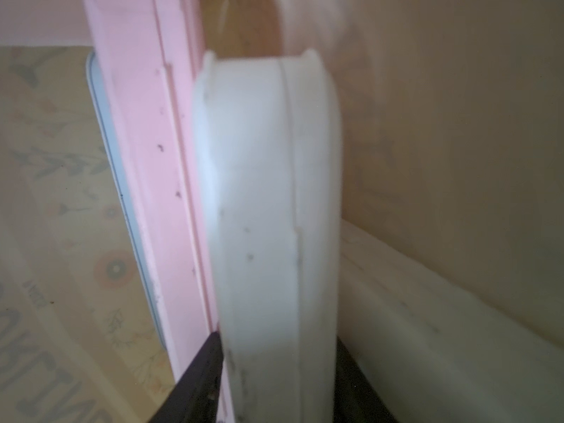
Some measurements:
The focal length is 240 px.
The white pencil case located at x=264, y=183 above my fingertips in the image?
yes
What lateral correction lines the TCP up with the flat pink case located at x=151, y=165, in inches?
left: 1.5in
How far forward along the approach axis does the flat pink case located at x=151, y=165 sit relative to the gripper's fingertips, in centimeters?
1.0cm
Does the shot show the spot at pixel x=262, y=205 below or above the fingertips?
above
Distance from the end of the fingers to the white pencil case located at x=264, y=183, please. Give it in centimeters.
7.1cm
